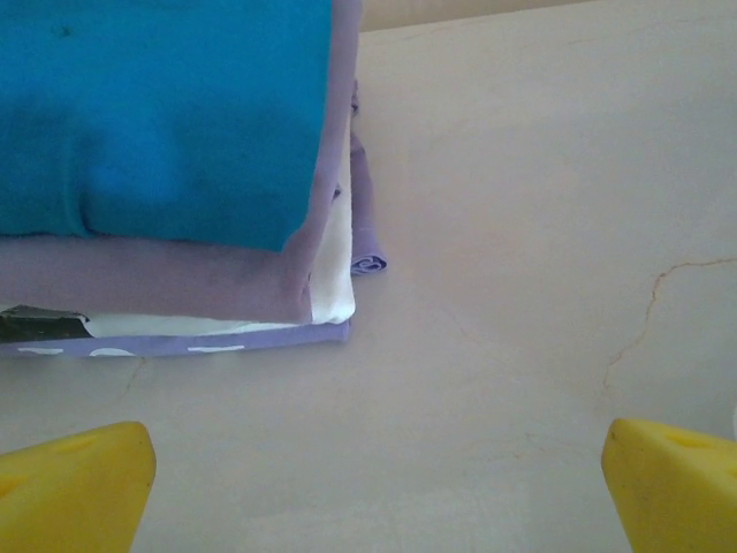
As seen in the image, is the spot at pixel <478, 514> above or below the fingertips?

Below

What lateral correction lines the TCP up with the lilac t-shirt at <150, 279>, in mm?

Left 68 millimetres

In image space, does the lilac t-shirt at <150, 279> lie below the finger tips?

No

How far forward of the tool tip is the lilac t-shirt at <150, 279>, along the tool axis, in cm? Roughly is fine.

5 centimetres

